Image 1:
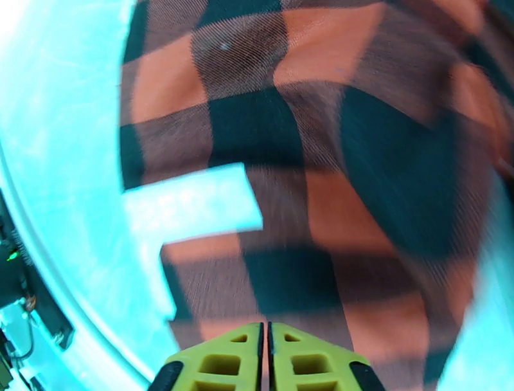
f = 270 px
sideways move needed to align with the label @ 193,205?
left 3 cm
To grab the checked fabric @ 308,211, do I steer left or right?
right
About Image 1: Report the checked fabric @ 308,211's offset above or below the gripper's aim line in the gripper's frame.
up 3 cm
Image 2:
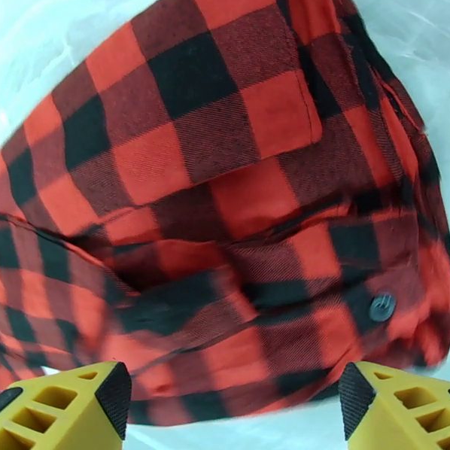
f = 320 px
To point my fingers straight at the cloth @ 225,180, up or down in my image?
up
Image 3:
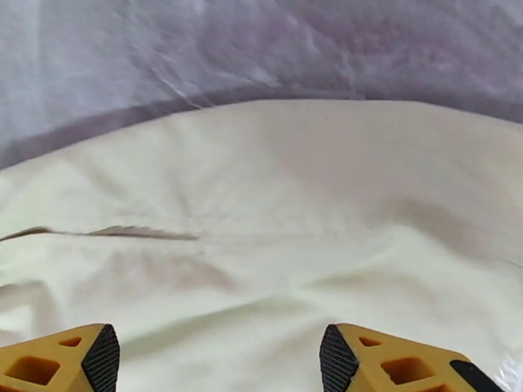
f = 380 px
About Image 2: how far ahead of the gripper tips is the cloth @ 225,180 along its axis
10 cm
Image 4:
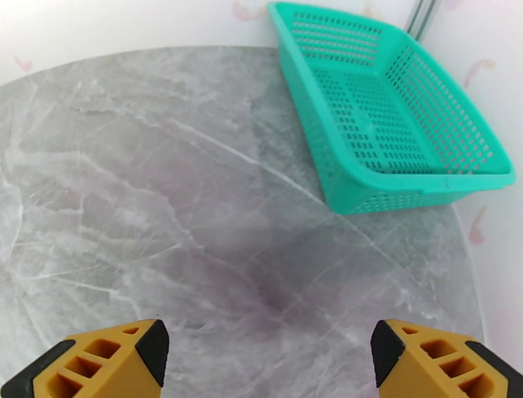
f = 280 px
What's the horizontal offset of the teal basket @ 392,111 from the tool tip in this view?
right 20 cm
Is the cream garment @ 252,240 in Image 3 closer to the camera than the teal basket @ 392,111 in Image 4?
yes
